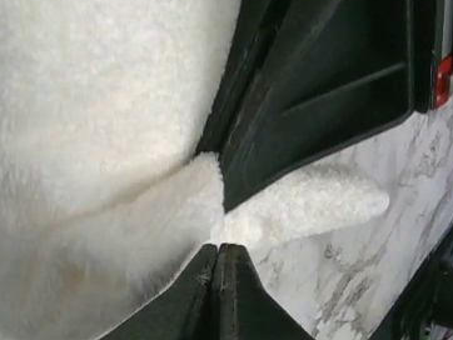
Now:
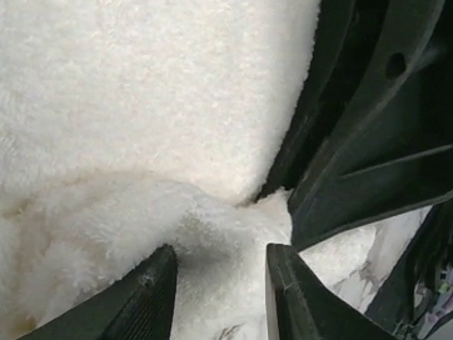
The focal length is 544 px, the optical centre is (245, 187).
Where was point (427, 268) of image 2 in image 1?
[412, 323]
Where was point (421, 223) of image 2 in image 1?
[408, 280]
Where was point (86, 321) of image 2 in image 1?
on the gripper
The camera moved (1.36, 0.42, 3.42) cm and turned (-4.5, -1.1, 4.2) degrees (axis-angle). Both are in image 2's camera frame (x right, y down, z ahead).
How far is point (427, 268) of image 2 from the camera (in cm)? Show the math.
Same point in image 1: (412, 323)
Lens distortion: small
Without the rotation = (412, 323) rotated by (4.5, 1.1, -4.2) degrees = (429, 266)
Parallax in x = 429 - 427 = 2 px, too small to triangulate
Estimated depth ≈ 47.6 cm
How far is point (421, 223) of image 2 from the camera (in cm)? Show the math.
Same point in image 1: (408, 280)
Lens distortion: small
Without the rotation = (408, 280) rotated by (4.5, 1.1, -4.2) degrees = (423, 225)
Parallax in x = 423 - 421 = 2 px, too small to triangulate
Estimated depth ≈ 46.8 cm
